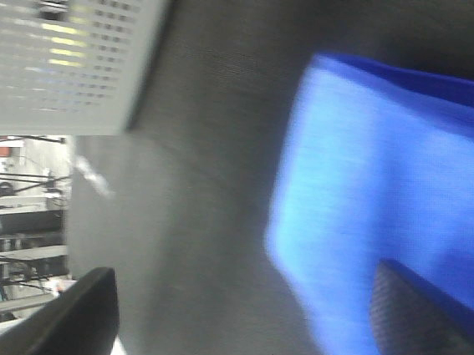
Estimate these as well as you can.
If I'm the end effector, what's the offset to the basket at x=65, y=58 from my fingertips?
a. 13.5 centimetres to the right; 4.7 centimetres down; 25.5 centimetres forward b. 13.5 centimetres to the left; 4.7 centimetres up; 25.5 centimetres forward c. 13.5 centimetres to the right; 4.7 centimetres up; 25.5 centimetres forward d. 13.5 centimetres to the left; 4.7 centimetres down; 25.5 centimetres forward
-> b
